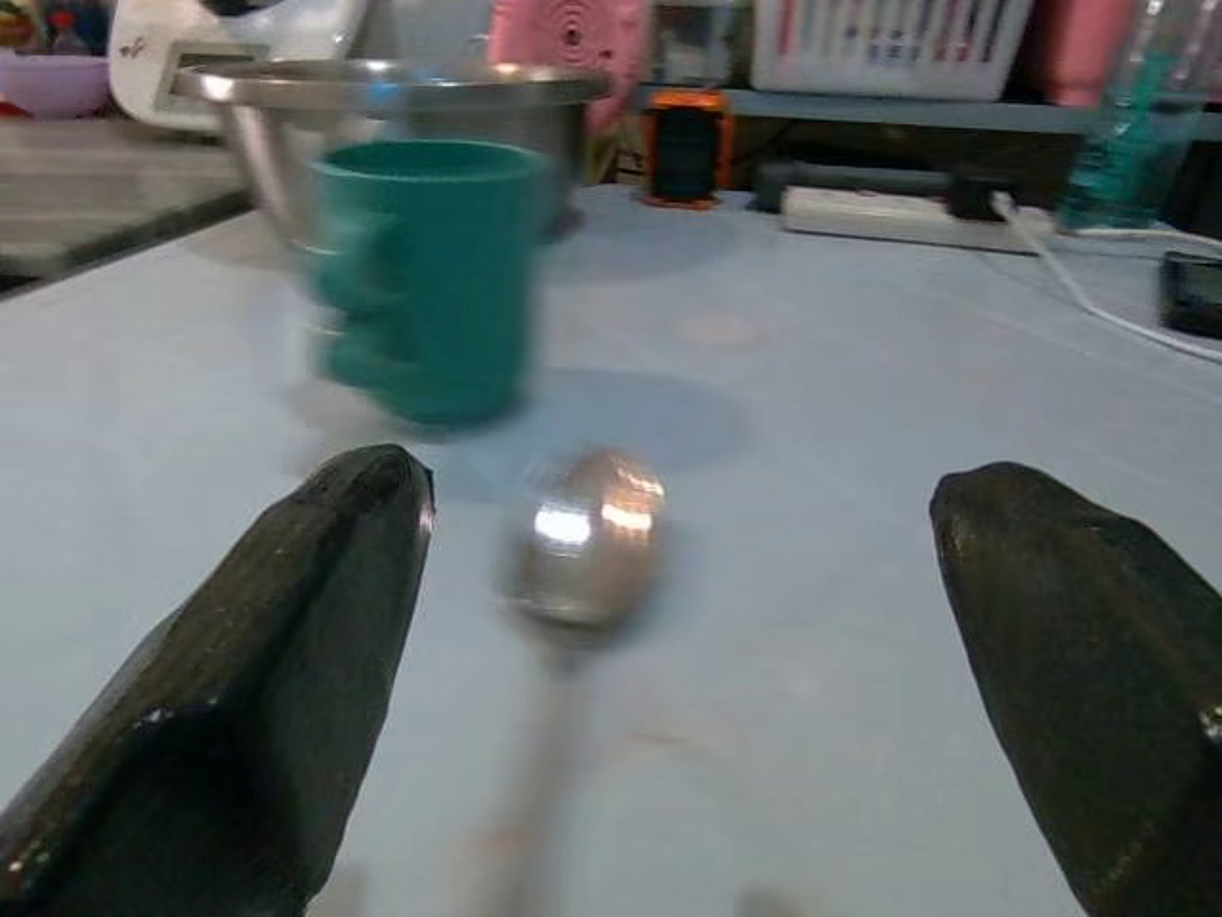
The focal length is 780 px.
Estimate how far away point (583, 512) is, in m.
0.217
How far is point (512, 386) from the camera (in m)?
0.284
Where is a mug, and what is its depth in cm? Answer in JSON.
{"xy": [401, 344], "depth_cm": 25.0}
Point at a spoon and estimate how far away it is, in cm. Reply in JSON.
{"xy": [583, 568], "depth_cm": 20.6}
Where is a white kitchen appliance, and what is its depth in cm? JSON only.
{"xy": [159, 37], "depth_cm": 84.4}
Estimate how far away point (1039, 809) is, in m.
0.076
